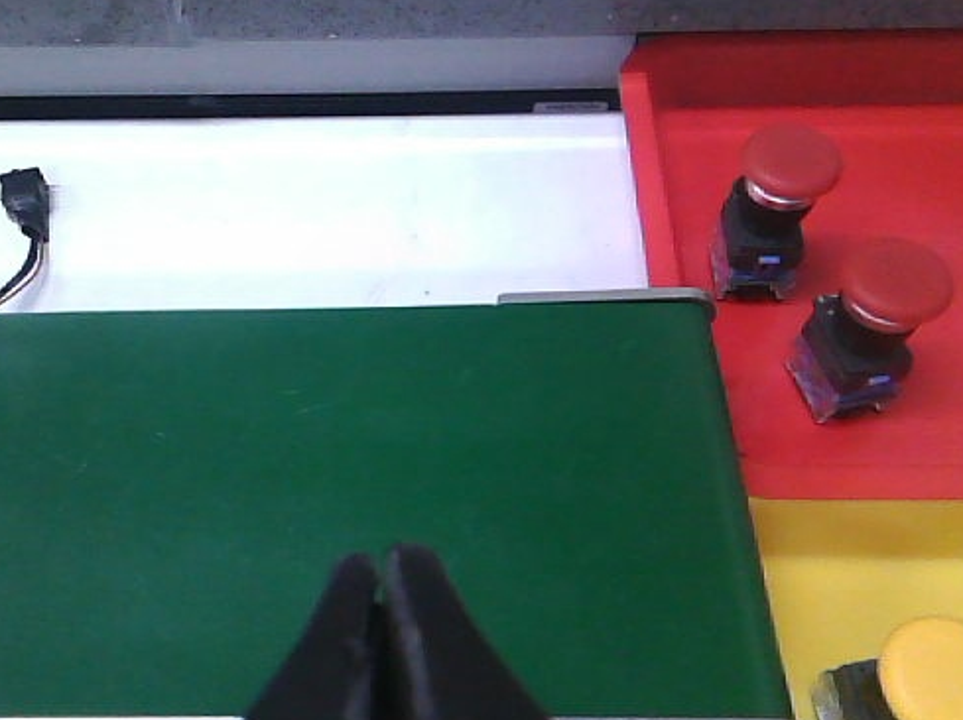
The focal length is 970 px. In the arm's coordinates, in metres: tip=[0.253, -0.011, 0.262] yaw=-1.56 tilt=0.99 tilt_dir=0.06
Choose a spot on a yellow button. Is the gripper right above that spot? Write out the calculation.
Yellow button: at (948, 679)
Going straight down, the gripper lands: below the image
Offset right in the image ≈ 0.140 m
Offset up in the image ≈ 0.044 m
Image right, in the arm's axes = (cos(yaw), sin(yaw)) = (cos(-1.56), sin(-1.56)) = (0.011, -1.000)
Image up, in the arm's axes = (-sin(yaw), cos(yaw)) = (1.000, 0.011)
Move = offset right * image right + offset up * image up = 0.140 * (0.011, -1.000) + 0.044 * (1.000, 0.011) = (0.046, -0.140) m
New position = tip + move = (0.253, -0.011) + (0.046, -0.140) = (0.299, -0.151) m
Length of the move = sqrt(0.046^2 + (-0.140)^2) = 0.147 m
Lined up (within 0.02 m)? 0.147 >= 0.02, so no
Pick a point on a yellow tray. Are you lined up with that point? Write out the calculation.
Yellow tray: at (855, 567)
Going straight down, the gripper lands: below the image
Offset right in the image ≈ 0.153 m
Offset up in the image ≈ 0.108 m
Image right, in the arm's axes = (cos(yaw), sin(yaw)) = (cos(-1.56), sin(-1.56)) = (0.011, -1.000)
Image up, in the arm's axes = (-sin(yaw), cos(yaw)) = (1.000, 0.011)
Move = offset right * image right + offset up * image up = 0.153 * (0.011, -1.000) + 0.108 * (1.000, 0.011) = (0.110, -0.152) m
New position = tip + move = (0.253, -0.011) + (0.110, -0.152) = (0.363, -0.163) m
Length of the move = sqrt(0.110^2 + (-0.152)^2) = 0.188 m
Lined up (within 0.02 m)? 0.188 >= 0.02, so no
